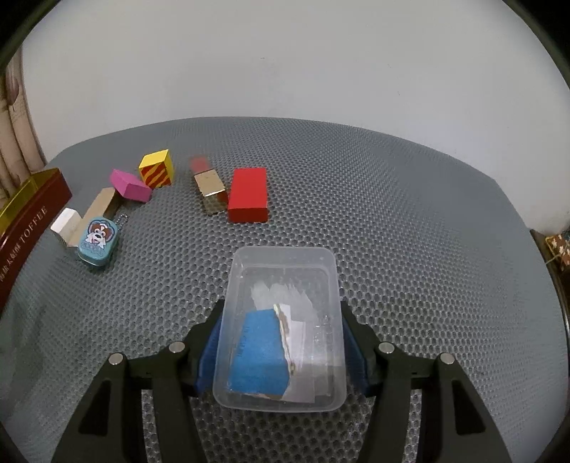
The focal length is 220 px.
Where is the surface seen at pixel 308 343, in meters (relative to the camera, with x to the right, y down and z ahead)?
(0.010, 0.048, 0.087)

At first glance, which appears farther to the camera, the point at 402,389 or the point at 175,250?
the point at 175,250

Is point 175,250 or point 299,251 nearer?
point 299,251

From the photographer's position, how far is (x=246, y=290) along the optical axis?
0.103m

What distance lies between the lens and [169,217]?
213 mm

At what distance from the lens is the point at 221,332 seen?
0.086 m

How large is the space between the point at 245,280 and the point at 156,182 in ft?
0.701

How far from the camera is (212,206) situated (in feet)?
0.691

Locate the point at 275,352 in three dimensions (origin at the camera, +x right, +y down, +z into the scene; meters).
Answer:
(-0.004, 0.050, 0.083)

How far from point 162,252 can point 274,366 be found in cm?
16.0

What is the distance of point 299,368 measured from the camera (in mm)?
79

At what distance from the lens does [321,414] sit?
0.334 ft

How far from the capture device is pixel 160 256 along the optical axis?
0.183 meters

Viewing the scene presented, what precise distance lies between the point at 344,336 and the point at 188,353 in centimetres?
6.5

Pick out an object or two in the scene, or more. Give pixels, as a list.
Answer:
- grey mat (409, 231)
- clear plastic box (285, 281)

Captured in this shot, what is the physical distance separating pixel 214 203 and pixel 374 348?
0.188 meters

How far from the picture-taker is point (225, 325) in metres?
0.089

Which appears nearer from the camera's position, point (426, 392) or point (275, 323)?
point (426, 392)
